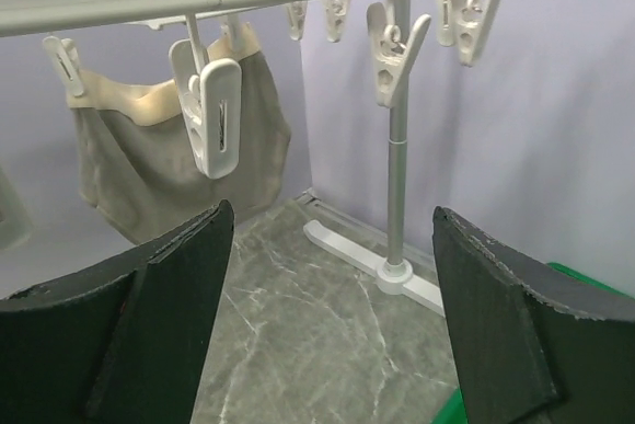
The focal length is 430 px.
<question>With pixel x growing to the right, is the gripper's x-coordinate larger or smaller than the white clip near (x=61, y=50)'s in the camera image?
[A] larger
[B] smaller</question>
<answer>[A]</answer>
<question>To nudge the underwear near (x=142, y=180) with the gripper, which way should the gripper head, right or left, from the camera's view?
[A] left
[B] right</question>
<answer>[A]</answer>
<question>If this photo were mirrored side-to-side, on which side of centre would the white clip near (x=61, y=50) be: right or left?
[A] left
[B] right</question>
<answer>[B]</answer>
